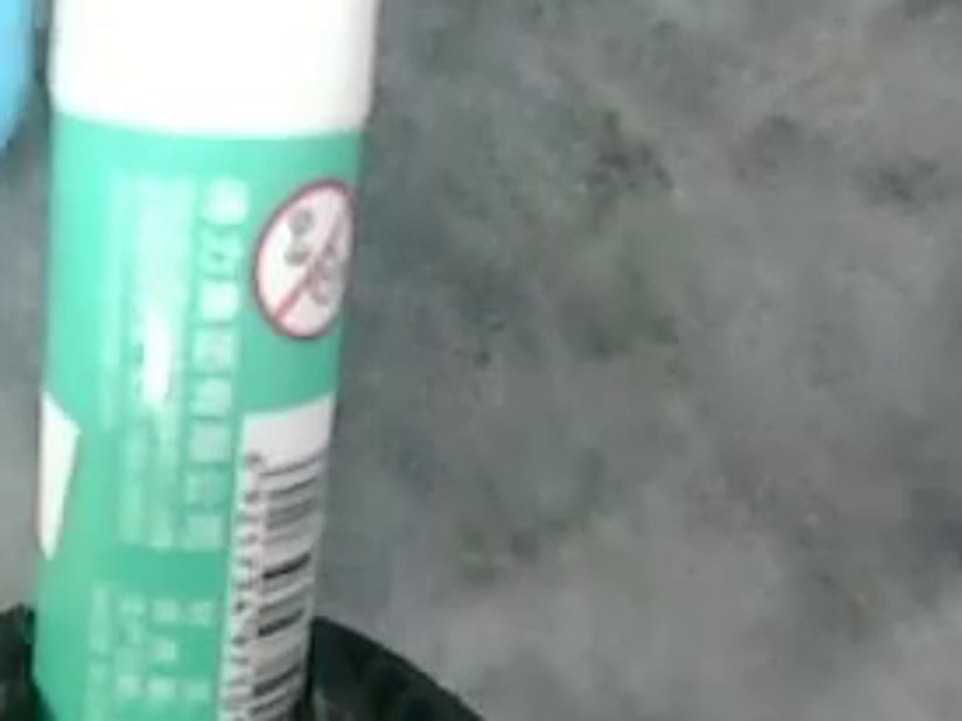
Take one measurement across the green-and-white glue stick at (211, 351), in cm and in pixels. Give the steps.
True size ≈ 2.1 cm
Opposite edges: (43, 343), (336, 358)
Apparent size = √((336 − 43)² + (358 − 343)²) = 293 px
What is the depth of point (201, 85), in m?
0.10
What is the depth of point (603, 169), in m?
0.13
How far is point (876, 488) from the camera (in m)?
0.14
